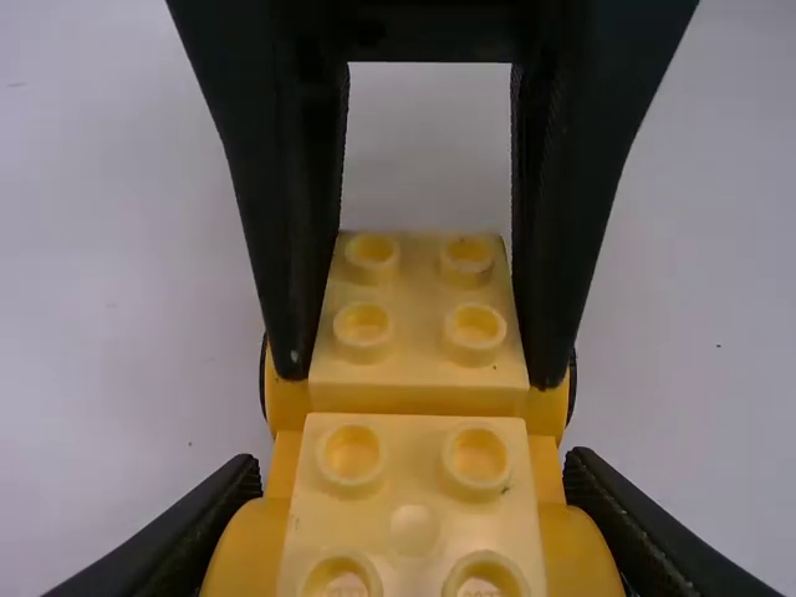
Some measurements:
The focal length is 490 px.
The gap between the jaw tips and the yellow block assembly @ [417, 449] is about 3cm.
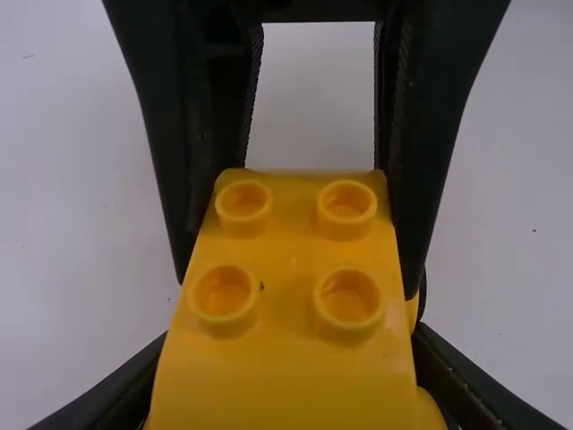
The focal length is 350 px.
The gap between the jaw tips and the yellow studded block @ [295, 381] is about 4cm.
